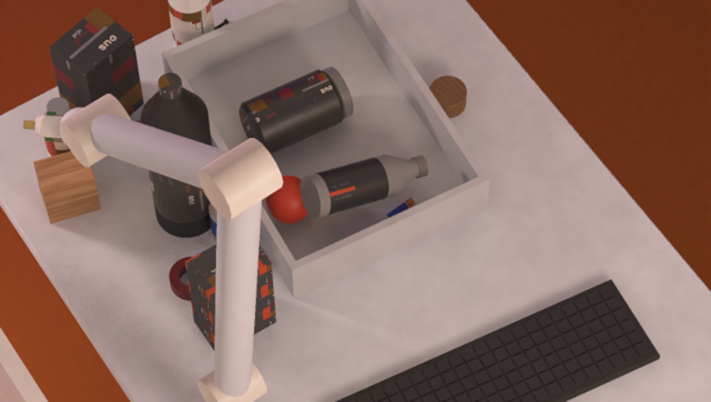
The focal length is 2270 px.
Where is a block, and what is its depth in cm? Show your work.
Location: (66, 187)
Edge pixels: (58, 154), (76, 215)
Size in the image = √((76 - 58)² + (215 - 154)²) = 64 px
Real size ≈ 9.1 cm
Distance = focal length × real size / size in the image = 2270 × 9.1 / 64 = 322.8 cm
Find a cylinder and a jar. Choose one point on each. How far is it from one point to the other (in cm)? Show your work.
Cylinder: at (450, 95), depth ≈ 319.1 cm
Jar: at (297, 110), depth ≈ 312.3 cm
Gap in the image plane ≈ 21.5 cm
Depth gap = 319.1 - 312.3 = 6.8 cm
Distance = √(gap in the image plane² + depth gap²) = √(21.5² + 6.8²) = 22.5 cm
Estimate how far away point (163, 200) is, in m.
3.040
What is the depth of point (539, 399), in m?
2.955
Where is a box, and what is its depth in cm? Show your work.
Location: (97, 63)
Edge pixels: (54, 71), (136, 58)
Size in the image = √((136 - 54)² + (71 - 58)²) = 83 px
Real size ≈ 11.3 cm
Distance = focal length × real size / size in the image = 2270 × 11.3 / 83 = 309.0 cm
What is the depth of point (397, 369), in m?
2.999
